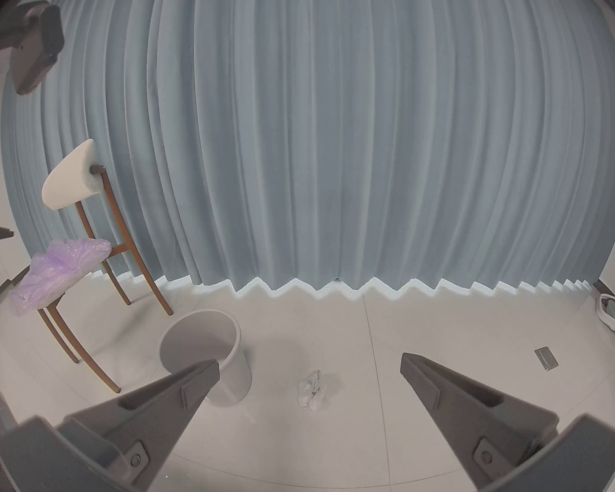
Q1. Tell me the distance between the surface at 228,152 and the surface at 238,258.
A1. 45 centimeters

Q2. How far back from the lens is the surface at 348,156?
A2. 65 centimeters

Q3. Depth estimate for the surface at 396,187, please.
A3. 67 centimeters

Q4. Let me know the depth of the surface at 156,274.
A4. 99 centimeters

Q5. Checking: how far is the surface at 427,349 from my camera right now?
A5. 57 centimeters

